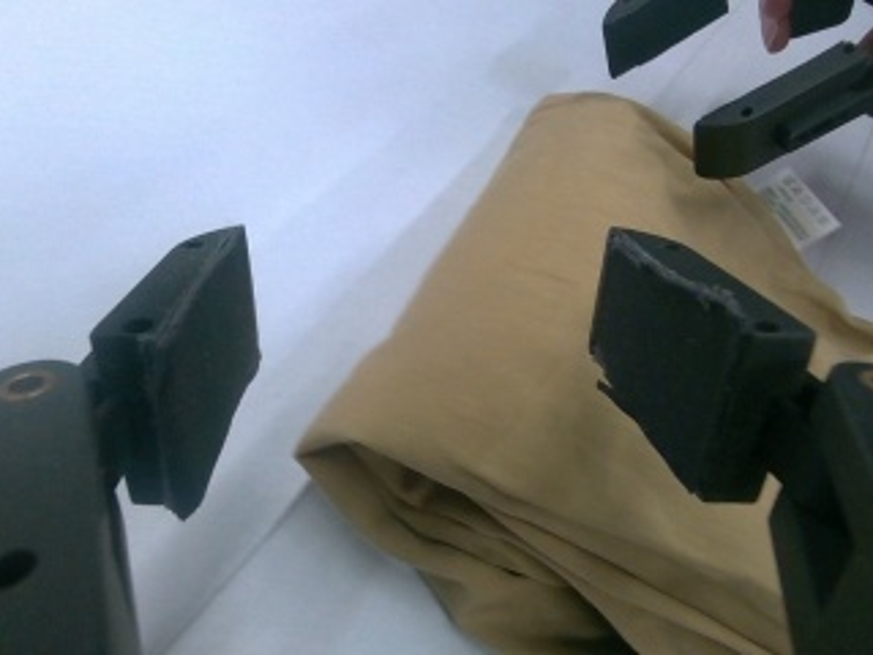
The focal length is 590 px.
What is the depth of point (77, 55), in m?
0.19
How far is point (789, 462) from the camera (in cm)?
7.3
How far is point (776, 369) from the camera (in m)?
0.07
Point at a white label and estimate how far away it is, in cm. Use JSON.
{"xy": [800, 208], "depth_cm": 19.5}
